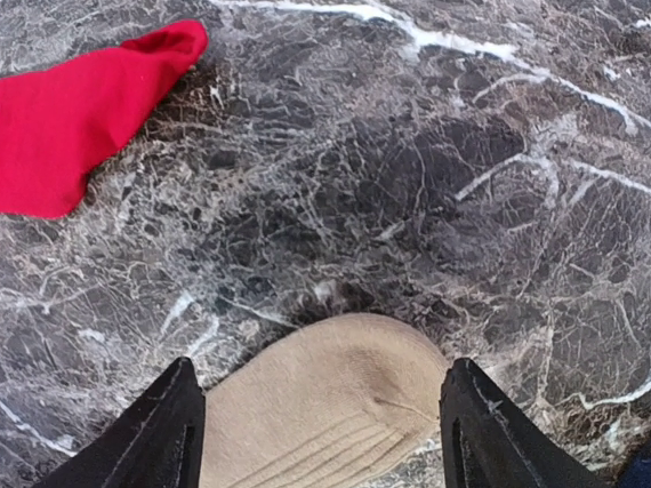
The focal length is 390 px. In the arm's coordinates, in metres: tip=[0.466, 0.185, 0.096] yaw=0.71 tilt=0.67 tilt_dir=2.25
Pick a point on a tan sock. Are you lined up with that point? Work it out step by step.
Tan sock: at (336, 401)
Spot straight below the gripper: (320, 308)
Offset right in the picture ≈ 0.006 m
Offset up in the picture ≈ -0.038 m
Picture right, in the arm's axes = (cos(yaw), sin(yaw)) = (cos(0.71), sin(0.71)) = (0.758, 0.652)
Picture up, in the arm's axes = (-sin(yaw), cos(yaw)) = (-0.652, 0.758)
Move = offset right · picture right + offset up · picture up = 0.006 · (0.758, 0.652) + (-0.038) · (-0.652, 0.758) = (0.029, -0.025) m
New position = tip + move = (0.466, 0.185) + (0.029, -0.025) = (0.495, 0.160) m
Length of the move = √(0.029² + (-0.025)²) = 0.038 m
Lined up (within 0.02 m)? 0.038 ≥ 0.02, so no
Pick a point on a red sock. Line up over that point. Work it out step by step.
Red sock: at (39, 127)
Spot straight below the gripper: (320, 308)
Offset right in the picture ≈ -0.137 m
Offset up in the picture ≈ 0.082 m
Picture right, in the arm's axes = (cos(yaw), sin(yaw)) = (cos(0.71), sin(0.71)) = (0.758, 0.652)
Picture up, in the arm's axes = (-sin(yaw), cos(yaw)) = (-0.652, 0.758)
Move = offset right · picture right + offset up · picture up = -0.137 · (0.758, 0.652) + 0.082 · (-0.652, 0.758) = (-0.157, -0.027) m
New position = tip + move = (0.466, 0.185) + (-0.157, -0.027) = (0.309, 0.158) m
Length of the move = √((-0.157)² + (-0.027)²) = 0.159 m
Lined up before the move (within 0.02 m)? 0.159 ≥ 0.02, so no
